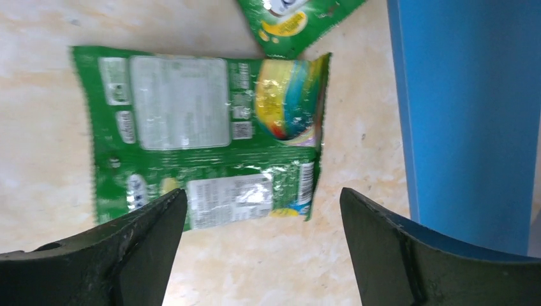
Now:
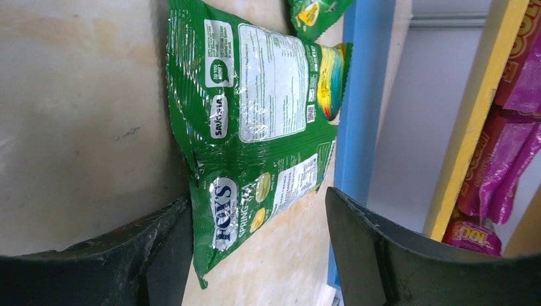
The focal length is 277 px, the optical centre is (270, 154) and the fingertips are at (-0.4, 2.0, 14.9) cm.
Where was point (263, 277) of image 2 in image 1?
[265, 278]
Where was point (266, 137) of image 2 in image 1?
[165, 147]
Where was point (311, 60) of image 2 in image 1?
[237, 77]
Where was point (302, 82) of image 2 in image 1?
[215, 100]
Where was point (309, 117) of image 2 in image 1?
[239, 134]
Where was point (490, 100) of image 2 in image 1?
out of view
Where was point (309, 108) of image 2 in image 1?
[237, 125]
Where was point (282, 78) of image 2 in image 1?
[182, 97]
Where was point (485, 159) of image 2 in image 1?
out of view
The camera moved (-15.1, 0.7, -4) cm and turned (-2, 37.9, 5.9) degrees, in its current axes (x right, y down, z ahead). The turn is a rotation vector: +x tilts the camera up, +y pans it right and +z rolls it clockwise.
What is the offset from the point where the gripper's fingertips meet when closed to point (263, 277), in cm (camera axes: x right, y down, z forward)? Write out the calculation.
Same point in image 1: (265, 278)
Lens distortion: small
Corrected for the turn = (265, 278) rotated by (2, -37.9, -5.9) degrees = (67, 308)
Shift in x = 67 - 263 = -196 px
Pixels from centre = 67 - 270 = -203 px
Depth = (focal length * move right - pixels from centre * move ahead) / shift = (277 * (-15.1) - (-203) * (-4)) / (-196) = (-4182.7 - 812) / (-196) = -4994.7 / (-196) = 25.5 cm
Right of the camera = (x - centre x) * depth / focal length = (263 - 270) * 25.5 / 277 = -0.6 cm
Down from the camera = (y - centre y) * depth / focal length = (277 - 154) * 25.5 / 277 = 11.3 cm
Offset = (right, down, depth) - fingertips = (-0.6, 11.3, 25.5) - (-0.4, 2.0, 14.9) = (-0.2, 9.3, 10.6) cm
Between the fingers? no
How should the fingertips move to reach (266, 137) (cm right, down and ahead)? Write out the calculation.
Same point in image 1: (165, 147)
Lens distortion: small
Corrected for the turn = (165, 147) rotated by (2, -37.9, -5.9) degrees = (-186, 162)
Shift in x = -186 - 266 = -452 px
Pixels from centre = -186 - 270 = -456 px
Depth = (focal length * move right - pixels from centre * move ahead) / shift = (277 * (-15.1) - (-456) * (-4)) / (-452) = (-4182.7 - 1824) / (-452) = -6006.7 / (-452) = 13.3 cm
Right of the camera = (x - centre x) * depth / focal length = (266 - 270) * 13.3 / 277 = -0.2 cm
Down from the camera = (y - centre y) * depth / focal length = (137 - 154) * 13.3 / 277 = -0.8 cm
Offset = (right, down, depth) - fingertips = (-0.2, -0.8, 13.3) - (-0.4, 2.0, 14.9) = (0.2, -2.8, -1.6) cm
Between the fingers? no
